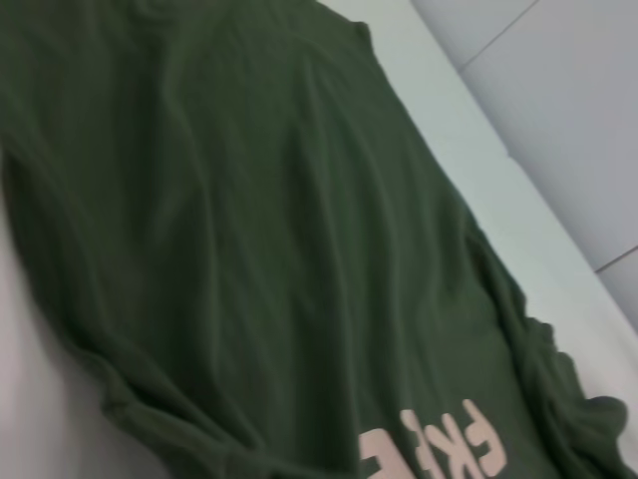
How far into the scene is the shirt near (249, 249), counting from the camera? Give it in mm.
Looks like 342 mm.

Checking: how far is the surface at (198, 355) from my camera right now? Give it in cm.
25.1 cm.

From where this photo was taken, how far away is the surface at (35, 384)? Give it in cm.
Estimated at 21.7 cm.

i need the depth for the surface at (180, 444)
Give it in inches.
Somewhere near 8.8 in.

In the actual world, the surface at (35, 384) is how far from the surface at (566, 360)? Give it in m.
Close to 0.452 m.

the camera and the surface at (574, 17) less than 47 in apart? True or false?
True

